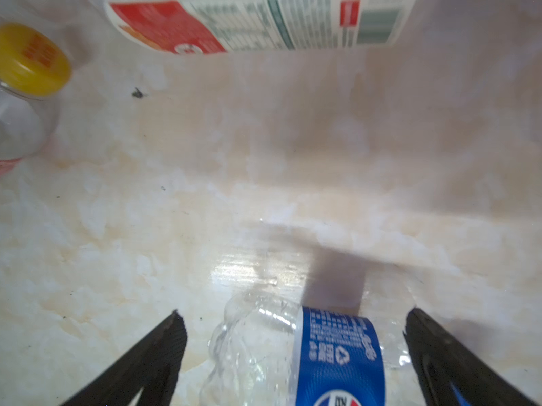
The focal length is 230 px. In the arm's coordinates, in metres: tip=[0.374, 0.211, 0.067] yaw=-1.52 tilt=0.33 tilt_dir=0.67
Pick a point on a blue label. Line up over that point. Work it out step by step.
Blue label: at (341, 378)
Going straight down, the gripper lands at: (310, 254)
Gap right in the image ≈ 0.022 m
Gap up in the image ≈ -0.037 m
Image right, in the arm's axes = (cos(yaw), sin(yaw)) = (cos(-1.52), sin(-1.52)) = (0.051, -0.999)
Image up, in the arm's axes = (-sin(yaw), cos(yaw)) = (0.999, 0.051)
Move = gap right × image right + gap up × image up = 0.022 × (0.051, -0.999) + (-0.037) × (0.999, 0.051) = (-0.036, -0.024) m
New position = tip + move = (0.374, 0.211) + (-0.036, -0.024) = (0.338, 0.187) m
Distance to move = √((-0.036)² + (-0.024)²) = 0.043 m
Already lined up (within 0.02 m)? 0.043 ≥ 0.02, so no
